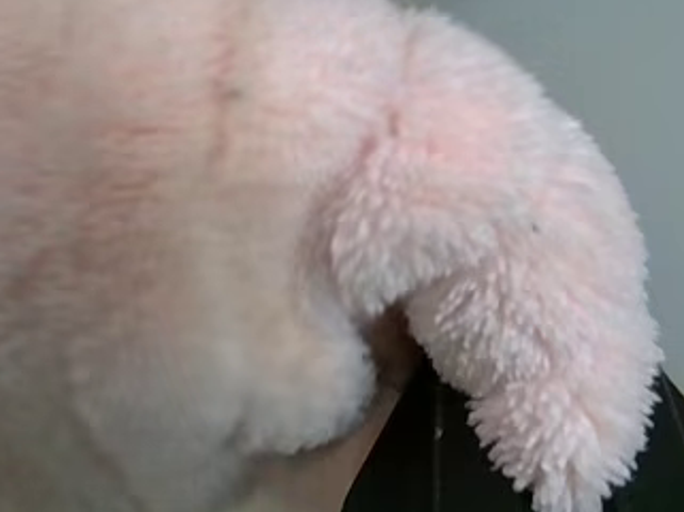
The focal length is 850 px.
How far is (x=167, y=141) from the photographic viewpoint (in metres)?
0.07

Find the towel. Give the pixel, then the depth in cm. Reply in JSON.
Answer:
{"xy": [177, 233], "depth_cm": 7.0}

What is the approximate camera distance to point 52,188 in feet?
0.23

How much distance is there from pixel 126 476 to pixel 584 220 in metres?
0.05

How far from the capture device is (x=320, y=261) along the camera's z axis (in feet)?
0.23

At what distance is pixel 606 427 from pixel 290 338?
2.7cm

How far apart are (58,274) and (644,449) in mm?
50

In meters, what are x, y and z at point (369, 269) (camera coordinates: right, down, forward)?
(0.002, 0.001, 0.069)

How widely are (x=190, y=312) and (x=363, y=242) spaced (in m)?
0.01

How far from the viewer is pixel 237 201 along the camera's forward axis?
7.0cm

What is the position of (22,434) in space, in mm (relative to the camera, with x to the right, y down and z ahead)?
(-28, 16, 76)

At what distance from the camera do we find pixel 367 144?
0.07 m

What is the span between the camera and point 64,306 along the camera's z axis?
71 mm

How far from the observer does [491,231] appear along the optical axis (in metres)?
0.07

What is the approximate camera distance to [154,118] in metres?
0.07
